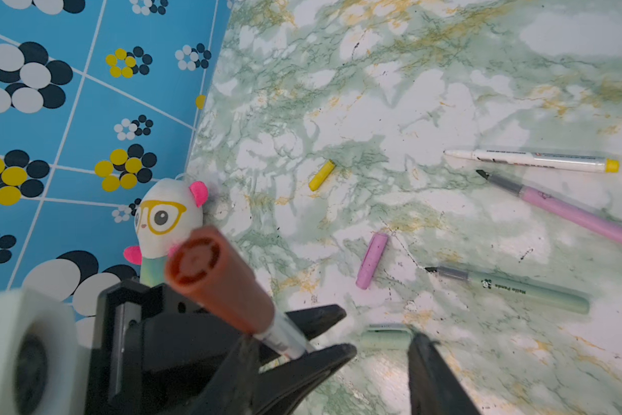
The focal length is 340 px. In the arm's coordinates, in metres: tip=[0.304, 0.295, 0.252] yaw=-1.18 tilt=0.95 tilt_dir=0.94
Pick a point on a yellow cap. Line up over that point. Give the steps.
Yellow cap: at (322, 173)
Where the gripper would land: (495, 304)
Error right in the picture ~ -0.171 m
Error up in the picture ~ 0.129 m
Picture right, in the arm's axes = (cos(yaw), sin(yaw)) = (cos(-1.18), sin(-1.18)) = (0.381, -0.925)
Picture up, in the arm's axes = (-sin(yaw), cos(yaw)) = (0.925, 0.381)
Move = error right * picture right + error up * picture up = -0.171 * (0.381, -0.925) + 0.129 * (0.925, 0.381) = (0.054, 0.207) m
New position = tip + move = (0.304, 0.295) + (0.054, 0.207) = (0.358, 0.502) m
Length of the move = sqrt(0.054**2 + 0.207**2) = 0.214 m
Already lined up (within 0.02 m)? 0.214 >= 0.02, so no
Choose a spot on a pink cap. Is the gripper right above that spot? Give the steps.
Pink cap: at (372, 260)
Where the gripper would land: (495, 304)
Error right in the picture ~ -0.108 m
Error up in the picture ~ 0.035 m
Picture right, in the arm's axes = (cos(yaw), sin(yaw)) = (cos(-1.18), sin(-1.18)) = (0.381, -0.925)
Picture up, in the arm's axes = (-sin(yaw), cos(yaw)) = (0.925, 0.381)
Move = error right * picture right + error up * picture up = -0.108 * (0.381, -0.925) + 0.035 * (0.925, 0.381) = (-0.009, 0.113) m
New position = tip + move = (0.304, 0.295) + (-0.009, 0.113) = (0.295, 0.408) m
Length of the move = sqrt((-0.009)**2 + 0.113**2) = 0.113 m
Lined up (within 0.02 m)? 0.113 >= 0.02, so no
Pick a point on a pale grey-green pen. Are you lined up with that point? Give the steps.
Pale grey-green pen: at (517, 290)
Where the gripper would land: (495, 304)
Error right in the picture ~ 0.017 m
Error up in the picture ~ 0.010 m
Picture right, in the arm's axes = (cos(yaw), sin(yaw)) = (cos(-1.18), sin(-1.18)) = (0.381, -0.925)
Picture up, in the arm's axes = (-sin(yaw), cos(yaw)) = (0.925, 0.381)
Move = error right * picture right + error up * picture up = 0.017 * (0.381, -0.925) + 0.010 * (0.925, 0.381) = (0.016, -0.012) m
New position = tip + move = (0.304, 0.295) + (0.016, -0.012) = (0.320, 0.283) m
Length of the move = sqrt(0.016**2 + (-0.012)**2) = 0.02000 m
Lined up (within 0.02 m)? 0.02000 >= 0.02, so no
